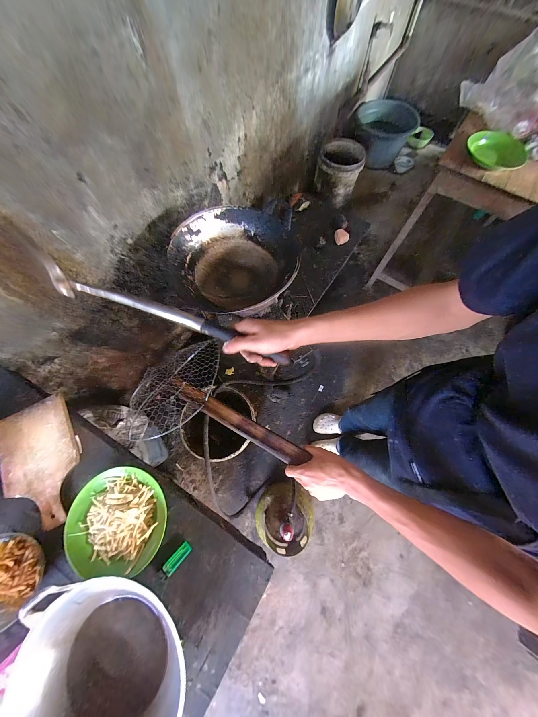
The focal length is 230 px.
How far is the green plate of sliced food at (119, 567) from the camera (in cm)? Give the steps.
Endpoints: (118, 466), (118, 577)
Actual span ≈ 24.3 cm
Span in the image = 577 - 466 = 111 px
Distance = focal length * actual span / span in the image = 230 * 24.3 / 111 = 50.4 cm
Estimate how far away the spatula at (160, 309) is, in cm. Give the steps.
Endpoints: (41, 263), (290, 362)
Actual span ≈ 42.2 cm
Span in the image = sqrt((290 - 41)^2 + (362 - 263)^2) = 268 px
Distance = focal length * actual span / span in the image = 230 * 42.2 / 268 = 36.2 cm
